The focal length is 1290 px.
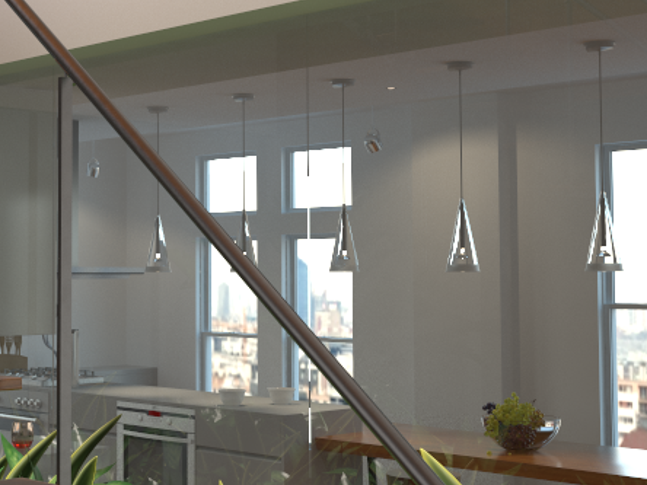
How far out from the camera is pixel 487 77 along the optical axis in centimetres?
328

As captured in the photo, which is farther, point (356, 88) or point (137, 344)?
point (137, 344)

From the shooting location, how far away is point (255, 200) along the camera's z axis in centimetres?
381

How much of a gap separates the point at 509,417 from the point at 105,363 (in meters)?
1.55

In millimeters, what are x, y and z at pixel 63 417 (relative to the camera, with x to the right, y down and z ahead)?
(-419, 283, 2064)

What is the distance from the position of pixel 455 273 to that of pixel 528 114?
0.44 metres

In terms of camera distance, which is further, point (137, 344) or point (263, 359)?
point (137, 344)

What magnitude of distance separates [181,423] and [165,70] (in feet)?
3.66

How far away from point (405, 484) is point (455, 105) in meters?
0.99

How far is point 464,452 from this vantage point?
332cm

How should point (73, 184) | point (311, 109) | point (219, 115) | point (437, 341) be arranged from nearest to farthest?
1. point (437, 341)
2. point (311, 109)
3. point (219, 115)
4. point (73, 184)

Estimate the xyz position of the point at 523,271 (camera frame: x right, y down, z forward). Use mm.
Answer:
(478, 69, 3210)

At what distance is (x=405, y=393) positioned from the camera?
3.44 meters

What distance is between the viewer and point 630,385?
303 centimetres

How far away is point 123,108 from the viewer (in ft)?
13.8

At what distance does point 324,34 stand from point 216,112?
47 cm

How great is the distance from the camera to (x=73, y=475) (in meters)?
3.88

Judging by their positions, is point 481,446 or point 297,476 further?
point 297,476

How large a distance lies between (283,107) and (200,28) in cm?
38

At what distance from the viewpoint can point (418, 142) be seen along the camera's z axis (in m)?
3.42

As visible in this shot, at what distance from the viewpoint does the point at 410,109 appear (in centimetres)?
344

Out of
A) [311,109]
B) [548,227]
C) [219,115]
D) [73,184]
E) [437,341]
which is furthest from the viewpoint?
[73,184]

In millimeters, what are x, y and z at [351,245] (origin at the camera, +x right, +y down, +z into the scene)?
(75, 7, 3565)
